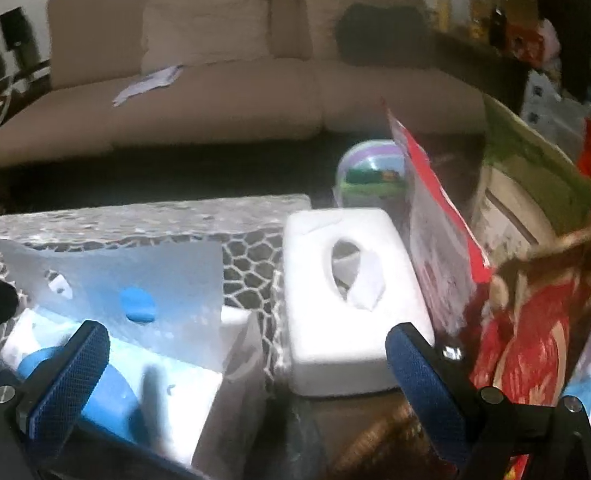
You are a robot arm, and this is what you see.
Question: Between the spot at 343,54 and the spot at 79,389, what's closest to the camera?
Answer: spot at 79,389

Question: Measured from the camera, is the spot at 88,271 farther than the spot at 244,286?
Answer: no

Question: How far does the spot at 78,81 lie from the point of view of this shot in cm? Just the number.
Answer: 116.2

